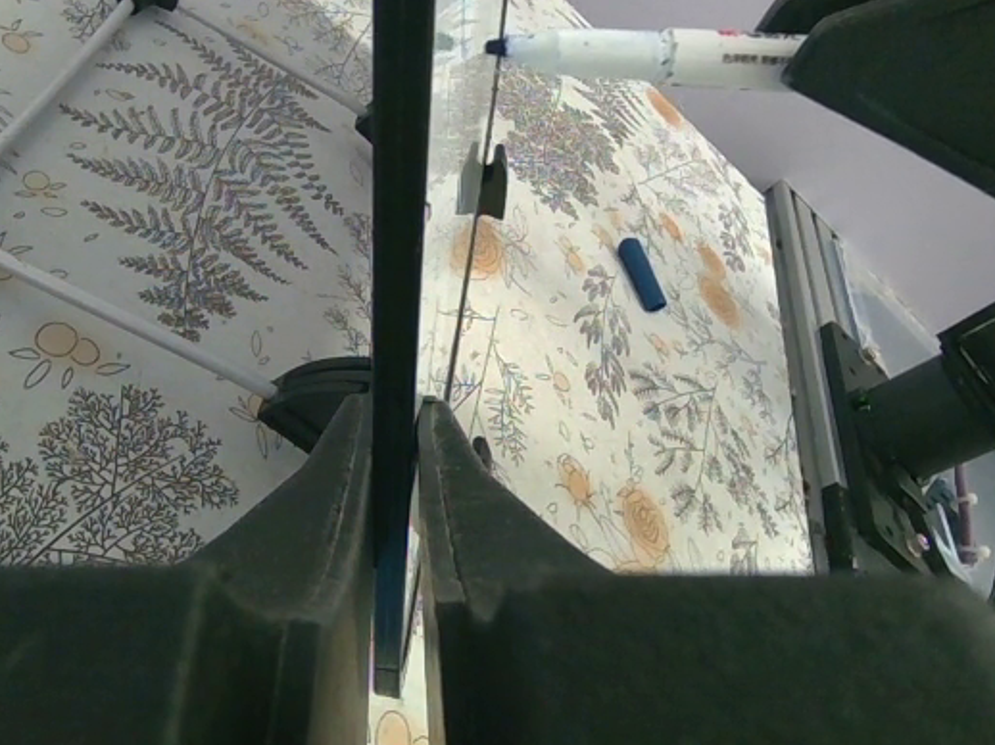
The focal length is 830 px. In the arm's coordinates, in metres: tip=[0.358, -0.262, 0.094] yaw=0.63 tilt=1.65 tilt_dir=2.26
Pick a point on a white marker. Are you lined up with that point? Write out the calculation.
White marker: pixel (728, 60)
Going straight down, the gripper lands at: (193, 597)
Error right in the picture: about 0.022 m
Error up in the picture: about 0.045 m
Picture right, in the arm's axes = (cos(yaw), sin(yaw)) = (cos(0.63), sin(0.63)) = (0.808, 0.589)
Picture up, in the arm's axes = (-sin(yaw), cos(yaw)) = (-0.589, 0.808)
Move = error right * picture right + error up * picture up = 0.022 * (0.808, 0.589) + 0.045 * (-0.589, 0.808) = (-0.009, 0.049) m
New position = tip + move = (0.358, -0.262) + (-0.009, 0.049) = (0.349, -0.213) m
Distance to move = sqrt((-0.009)^2 + 0.049^2) = 0.050 m
Lined up (within 0.02 m)? 0.050 >= 0.02, so no
